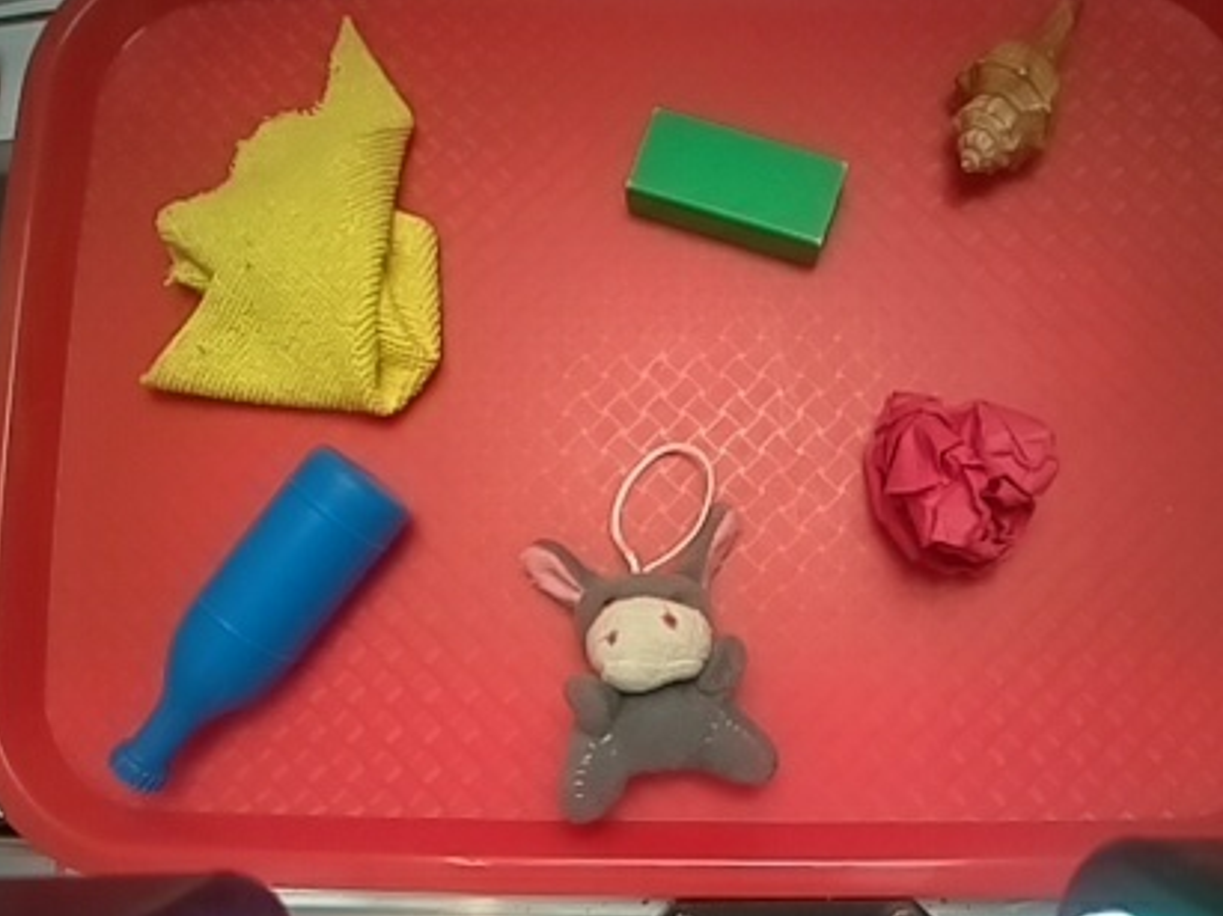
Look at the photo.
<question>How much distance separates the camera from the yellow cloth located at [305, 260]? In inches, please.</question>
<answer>12.2 in</answer>
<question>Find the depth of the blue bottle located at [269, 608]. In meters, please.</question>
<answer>0.287 m</answer>
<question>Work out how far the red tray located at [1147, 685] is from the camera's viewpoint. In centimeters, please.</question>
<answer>30.4 cm</answer>
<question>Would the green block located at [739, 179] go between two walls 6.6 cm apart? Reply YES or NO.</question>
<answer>YES</answer>
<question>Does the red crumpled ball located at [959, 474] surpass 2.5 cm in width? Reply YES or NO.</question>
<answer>YES</answer>
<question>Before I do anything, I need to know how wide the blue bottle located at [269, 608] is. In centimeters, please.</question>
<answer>3.4 cm</answer>
